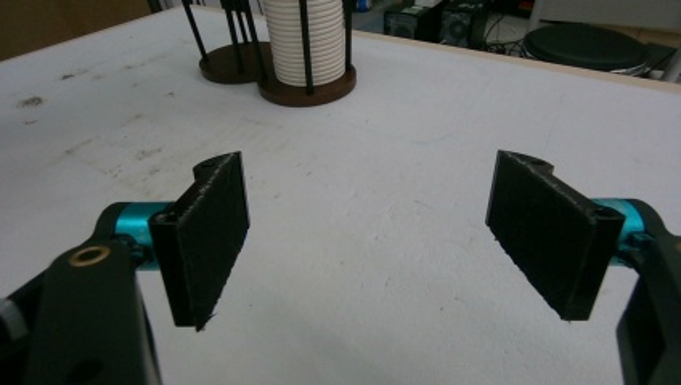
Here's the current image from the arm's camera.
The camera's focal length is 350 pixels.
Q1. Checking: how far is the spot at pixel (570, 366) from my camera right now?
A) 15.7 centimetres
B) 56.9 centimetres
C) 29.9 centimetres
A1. A) 15.7 centimetres

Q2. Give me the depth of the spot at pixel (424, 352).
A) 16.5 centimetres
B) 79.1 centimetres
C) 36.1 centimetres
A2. A) 16.5 centimetres

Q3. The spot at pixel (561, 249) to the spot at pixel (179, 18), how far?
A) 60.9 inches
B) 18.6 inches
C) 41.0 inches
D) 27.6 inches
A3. D) 27.6 inches

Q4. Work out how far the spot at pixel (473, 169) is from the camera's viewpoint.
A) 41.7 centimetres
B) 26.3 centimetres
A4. B) 26.3 centimetres

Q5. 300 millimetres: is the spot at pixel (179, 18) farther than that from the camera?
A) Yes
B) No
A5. A) Yes

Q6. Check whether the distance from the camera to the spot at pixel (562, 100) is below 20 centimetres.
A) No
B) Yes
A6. A) No

